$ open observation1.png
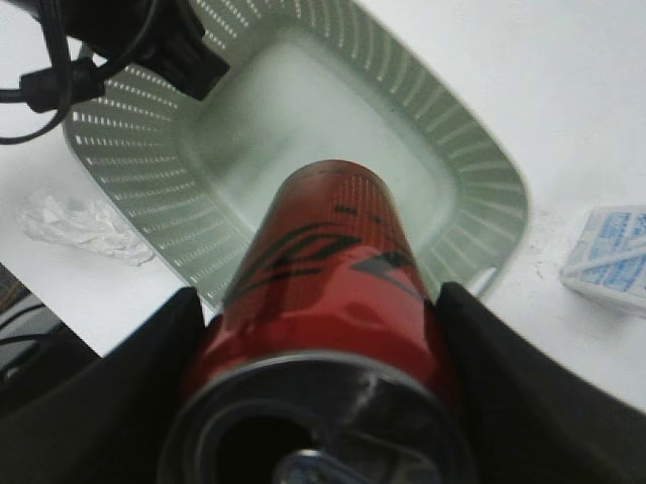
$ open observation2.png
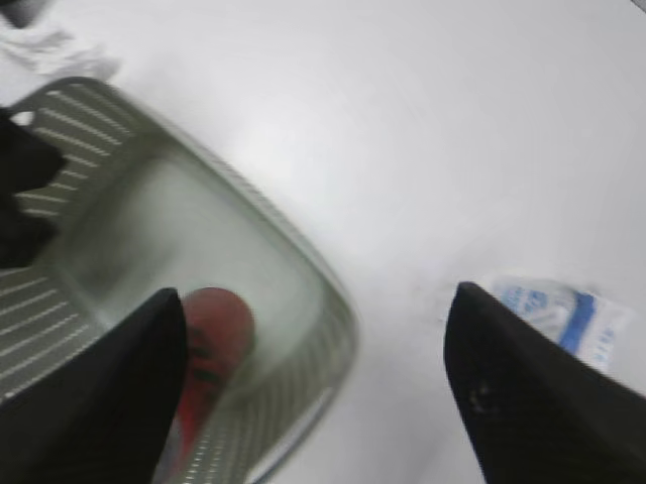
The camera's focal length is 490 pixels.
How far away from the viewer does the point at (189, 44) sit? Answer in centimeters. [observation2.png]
36.9
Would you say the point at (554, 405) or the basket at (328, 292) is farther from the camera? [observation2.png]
basket at (328, 292)
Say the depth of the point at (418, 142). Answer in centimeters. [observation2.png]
37.1
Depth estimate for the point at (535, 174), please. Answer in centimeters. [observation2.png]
37.2
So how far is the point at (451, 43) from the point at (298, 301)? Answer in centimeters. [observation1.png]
32.4
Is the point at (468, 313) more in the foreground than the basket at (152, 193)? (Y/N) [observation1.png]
Y
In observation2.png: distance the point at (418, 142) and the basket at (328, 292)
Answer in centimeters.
13.1
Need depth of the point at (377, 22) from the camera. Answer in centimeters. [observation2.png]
37.3
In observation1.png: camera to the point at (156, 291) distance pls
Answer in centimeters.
36.5
